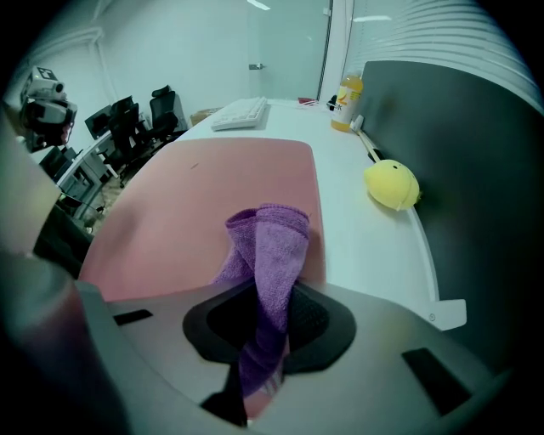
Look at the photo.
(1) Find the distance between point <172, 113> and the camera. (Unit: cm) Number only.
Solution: 134.3
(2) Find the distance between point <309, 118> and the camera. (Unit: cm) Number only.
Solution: 39.6
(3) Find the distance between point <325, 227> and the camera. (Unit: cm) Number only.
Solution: 15.3
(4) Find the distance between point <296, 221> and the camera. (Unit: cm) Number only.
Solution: 10.5
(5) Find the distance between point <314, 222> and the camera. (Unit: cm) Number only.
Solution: 15.5
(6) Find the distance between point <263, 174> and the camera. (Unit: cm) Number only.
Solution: 20.2
